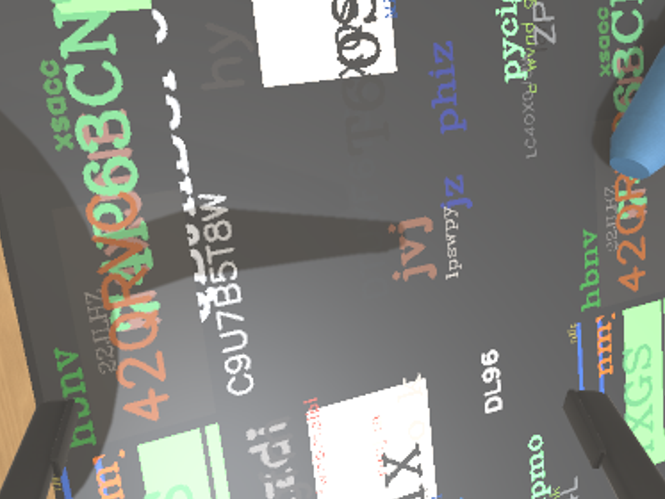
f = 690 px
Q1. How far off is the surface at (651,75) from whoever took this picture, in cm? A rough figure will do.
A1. Approximately 22 centimetres.

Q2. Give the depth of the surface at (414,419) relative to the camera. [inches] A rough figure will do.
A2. 8 inches, roughly.

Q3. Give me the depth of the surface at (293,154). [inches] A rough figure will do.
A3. Estimated at 7 inches.

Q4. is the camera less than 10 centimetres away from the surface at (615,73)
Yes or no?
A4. no

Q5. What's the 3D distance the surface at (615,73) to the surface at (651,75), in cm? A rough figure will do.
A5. I'd say 1 centimetre.

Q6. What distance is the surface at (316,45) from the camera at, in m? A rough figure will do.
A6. 0.18 metres, roughly.

